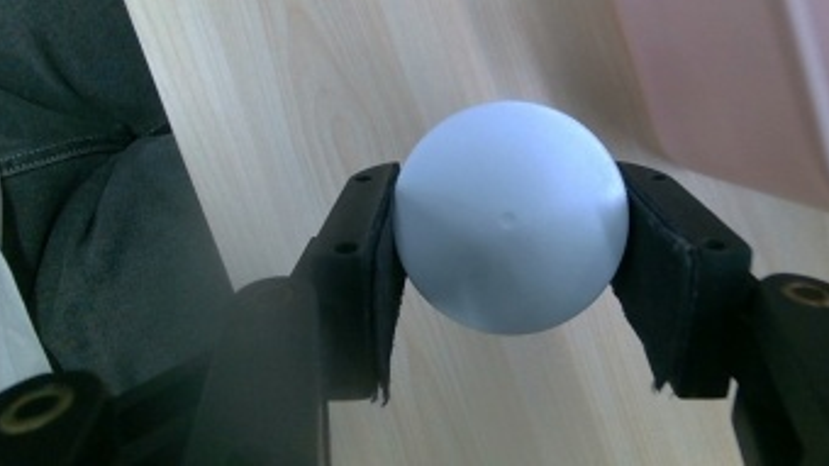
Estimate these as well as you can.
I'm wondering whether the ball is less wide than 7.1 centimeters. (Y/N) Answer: Y.
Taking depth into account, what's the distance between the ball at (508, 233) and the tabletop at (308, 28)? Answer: 18.0 centimeters
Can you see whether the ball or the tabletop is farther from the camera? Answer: The tabletop lies farther out.
